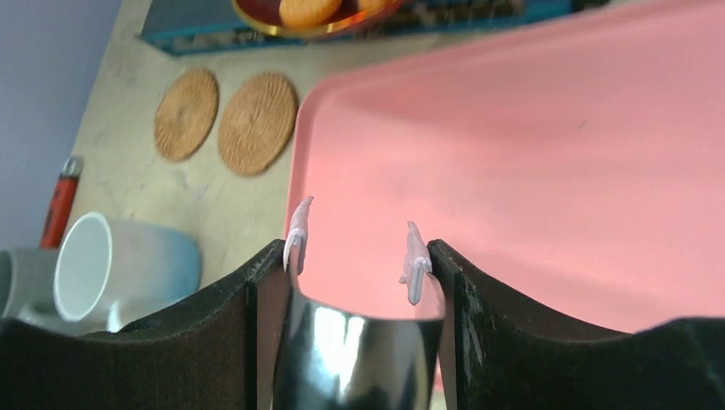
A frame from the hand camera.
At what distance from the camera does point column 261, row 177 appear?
0.37 m.
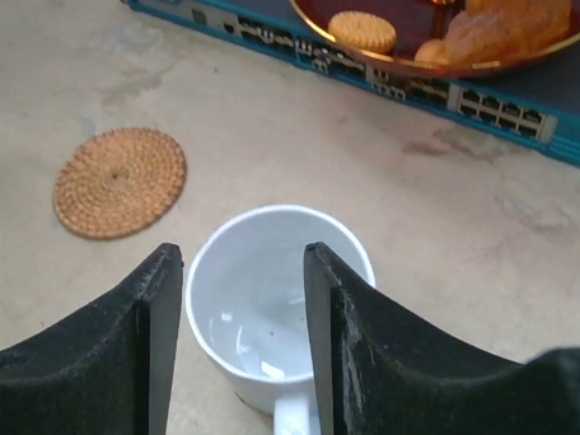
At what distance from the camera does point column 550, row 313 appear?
0.33 m.
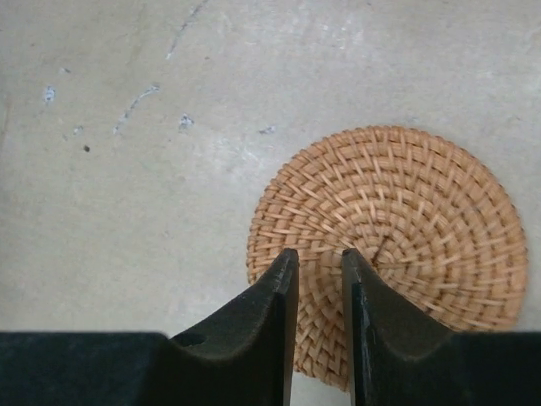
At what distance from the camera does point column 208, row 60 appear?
0.18 m.
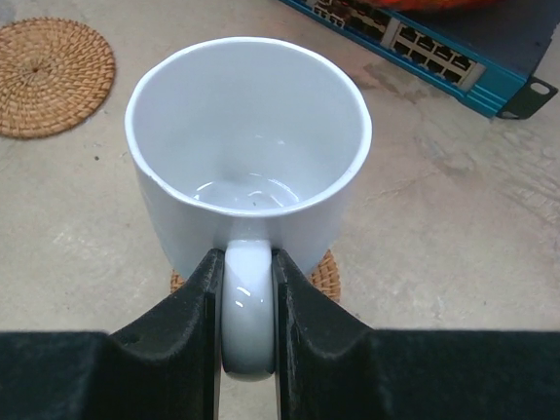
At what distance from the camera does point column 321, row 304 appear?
0.10 m.
